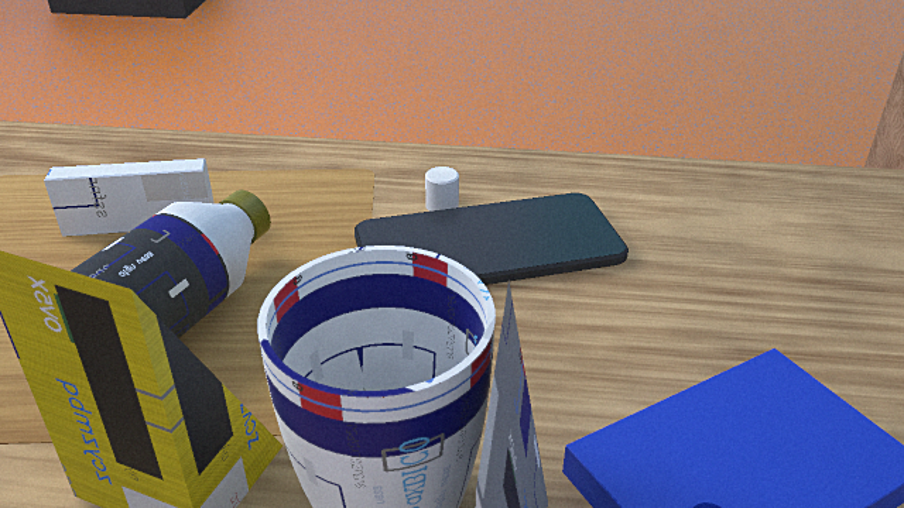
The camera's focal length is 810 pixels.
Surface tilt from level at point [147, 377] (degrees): 90
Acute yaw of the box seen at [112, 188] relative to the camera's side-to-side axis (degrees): 8
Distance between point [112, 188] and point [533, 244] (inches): 10.1
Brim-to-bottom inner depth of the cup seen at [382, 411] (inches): 3.9
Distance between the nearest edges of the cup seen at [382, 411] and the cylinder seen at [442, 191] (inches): 7.6
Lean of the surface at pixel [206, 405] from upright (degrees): 0
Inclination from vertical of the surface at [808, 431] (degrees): 90
